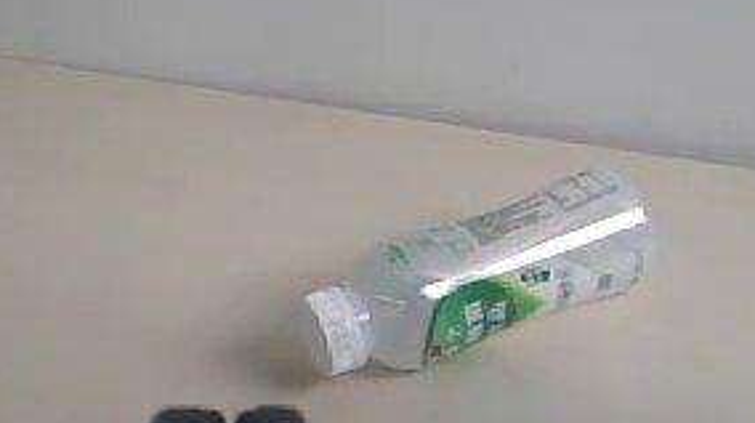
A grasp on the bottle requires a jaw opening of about 5.4 centimetres.
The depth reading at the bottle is 61.5 centimetres.
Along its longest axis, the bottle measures 17.8 centimetres.
